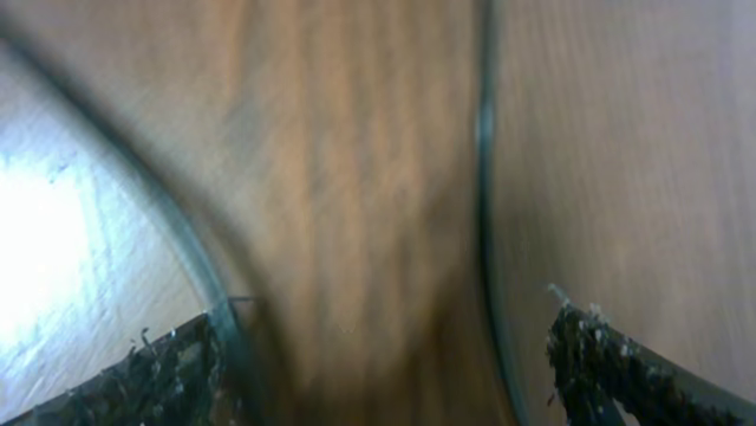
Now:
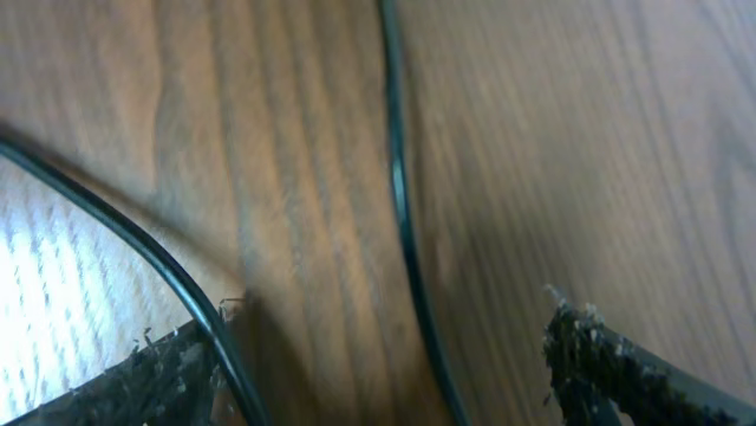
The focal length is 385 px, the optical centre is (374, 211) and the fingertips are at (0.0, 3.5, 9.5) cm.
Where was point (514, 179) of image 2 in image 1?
[570, 148]
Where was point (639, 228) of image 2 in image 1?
[684, 215]
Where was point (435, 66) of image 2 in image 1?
[514, 21]
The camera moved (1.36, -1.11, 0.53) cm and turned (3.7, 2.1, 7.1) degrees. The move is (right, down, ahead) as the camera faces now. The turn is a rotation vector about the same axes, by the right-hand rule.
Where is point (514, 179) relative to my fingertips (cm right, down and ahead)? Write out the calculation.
Match in image 1: (570, 148)
Lens distortion: small
With the camera's turn undone = (570, 148) rotated by (-3.7, -2.1, -7.1) degrees = (543, 152)
Shift in x = 543 - 514 = 29 px
Pixels from centre = 543 - 374 = 169 px
Depth = (focal length * move right - pixels from centre * move ahead) / shift = (385 * 1.36 - 169 * 0.53) / 29 = (523.6 - 89.57) / 29 = 434.03 / 29 = 15.0 cm
Right of the camera = (x - centre x) * depth / focal length = (514 - 374) * 15.0 / 385 = 5.5 cm
Down from the camera = (y - centre y) * depth / focal length = (179 - 211) * 15.0 / 385 = -1.2 cm
From the fingertips = (right, down, depth) - fingertips = (5.5, -1.2, 15.0) - (0.0, 3.5, 9.5) = (5.5, -4.7, 5.5) cm
Between the fingers? no
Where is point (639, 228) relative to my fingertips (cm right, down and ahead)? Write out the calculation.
Match in image 1: (684, 215)
Lens distortion: small
With the camera's turn undone = (684, 215) rotated by (-3.7, -2.1, -7.1) degrees = (661, 203)
Shift in y = 203 - 228 = -25 px
Pixels from centre = 203 - 211 = -8 px
Depth = (focal length * move down - pixels from centre * move ahead) / shift = (385 * (-1.11) - (-8) * 0.53) / (-25) = (-427.35 - (-4.24)) / (-25) = -423.11 / (-25) = 16.9 cm
Right of the camera ~ 11.8 cm
Down from the camera ~ 0.8 cm
From the fingertips = (right, down, depth) - fingertips = (11.8, 0.8, 16.9) - (0.0, 3.5, 9.5) = (11.8, -2.7, 7.4) cm
Between the fingers? no
